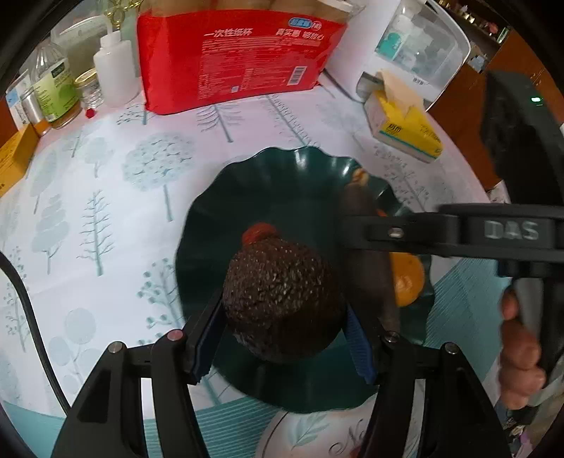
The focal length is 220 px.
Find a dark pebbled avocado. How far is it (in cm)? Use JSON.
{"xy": [282, 299], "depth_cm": 8.3}
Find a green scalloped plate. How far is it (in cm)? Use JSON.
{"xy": [268, 183], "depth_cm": 19.5}
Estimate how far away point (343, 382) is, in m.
0.14
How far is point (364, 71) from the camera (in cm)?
25.9
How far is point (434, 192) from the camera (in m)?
0.28
